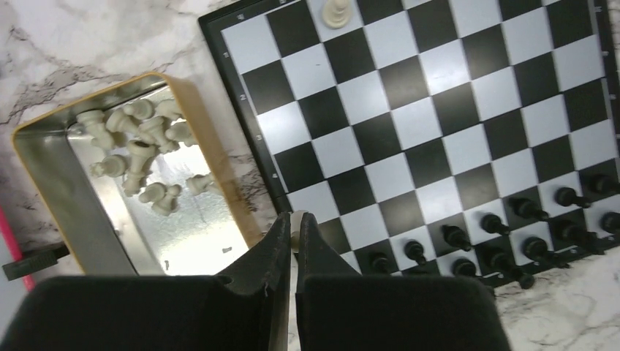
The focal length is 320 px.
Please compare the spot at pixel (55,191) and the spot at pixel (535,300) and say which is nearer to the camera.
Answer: The spot at pixel (55,191) sits closer.
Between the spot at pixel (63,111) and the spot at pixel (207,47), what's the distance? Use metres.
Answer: Close to 0.107 meters.
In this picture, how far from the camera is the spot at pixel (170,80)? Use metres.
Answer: I'd say 0.203 meters.
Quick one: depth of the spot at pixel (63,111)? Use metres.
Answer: The spot at pixel (63,111) sits about 0.208 meters away.
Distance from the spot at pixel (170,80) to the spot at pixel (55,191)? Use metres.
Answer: That's roughly 0.121 meters.
